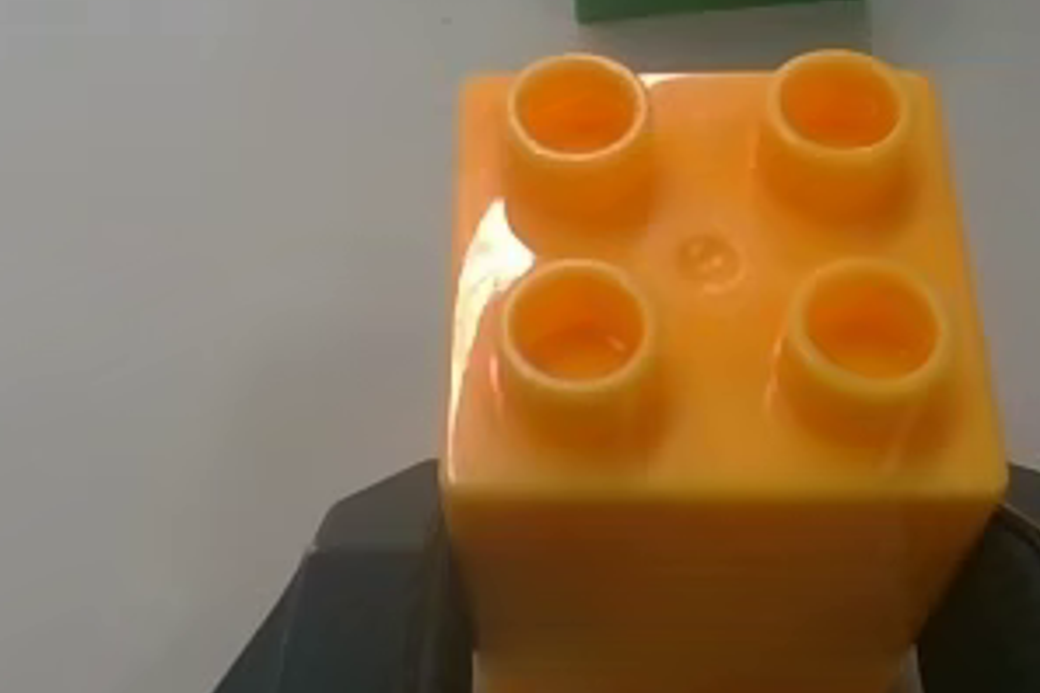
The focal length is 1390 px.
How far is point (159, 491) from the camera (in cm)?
11.5
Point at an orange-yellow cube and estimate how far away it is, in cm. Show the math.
Pixel: (726, 435)
Edges: (448, 385), (987, 378)
Apparent span = sqrt((987 - 448)^2 + (385 - 378)^2) = 539 px
Actual span ≈ 3.1 cm
Depth = focal length * actual span / apparent span = 1390 * 3.1 / 539 = 8.0 cm
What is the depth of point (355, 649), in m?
0.070
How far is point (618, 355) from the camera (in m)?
0.081
